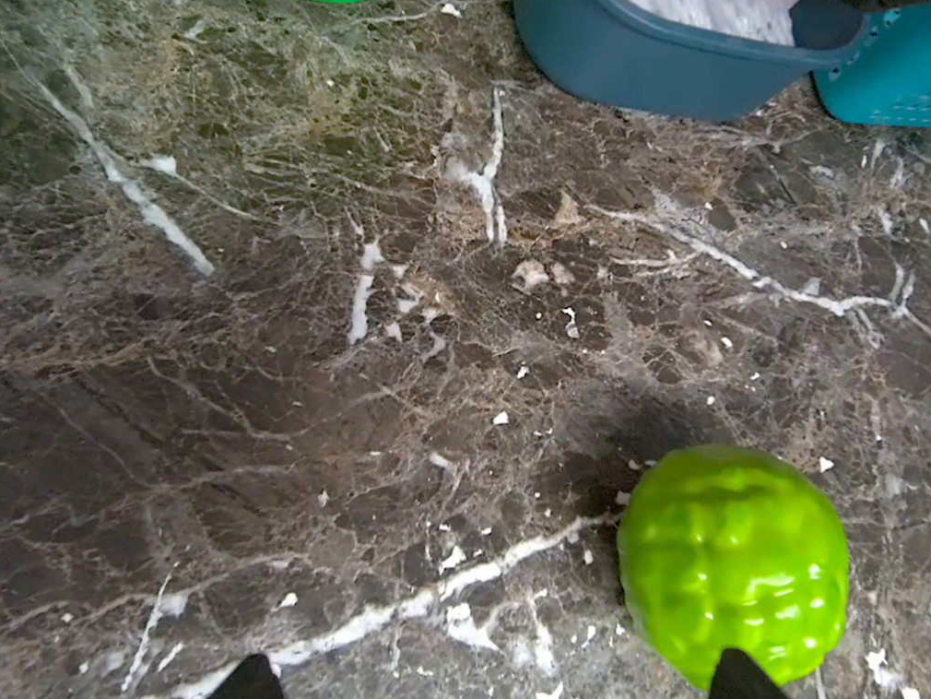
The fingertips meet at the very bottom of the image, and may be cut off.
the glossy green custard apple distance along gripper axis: 7.9 cm
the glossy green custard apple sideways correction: 7.3 cm right
